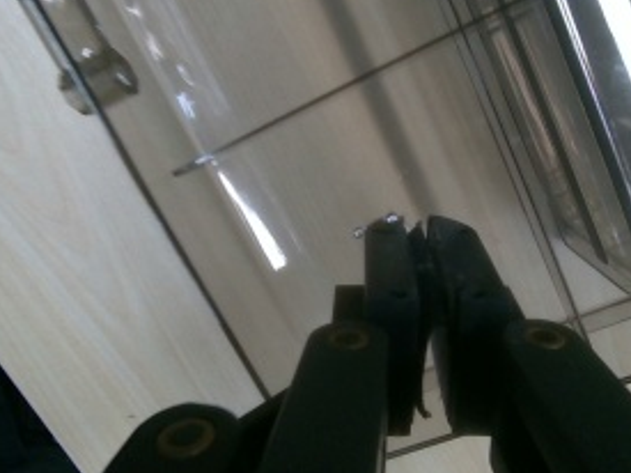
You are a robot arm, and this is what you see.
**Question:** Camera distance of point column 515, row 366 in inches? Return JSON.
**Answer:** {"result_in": 2.5}

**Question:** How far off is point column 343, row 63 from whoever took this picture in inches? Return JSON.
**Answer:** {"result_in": 7.0}

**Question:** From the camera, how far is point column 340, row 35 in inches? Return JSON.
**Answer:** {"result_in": 6.9}

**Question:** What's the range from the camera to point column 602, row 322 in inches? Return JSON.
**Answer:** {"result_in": 7.7}

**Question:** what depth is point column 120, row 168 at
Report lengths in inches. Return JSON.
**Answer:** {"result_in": 7.8}

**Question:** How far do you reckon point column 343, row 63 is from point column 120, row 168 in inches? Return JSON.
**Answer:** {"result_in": 3.7}

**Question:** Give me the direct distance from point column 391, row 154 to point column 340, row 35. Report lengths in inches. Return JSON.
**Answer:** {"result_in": 1.8}

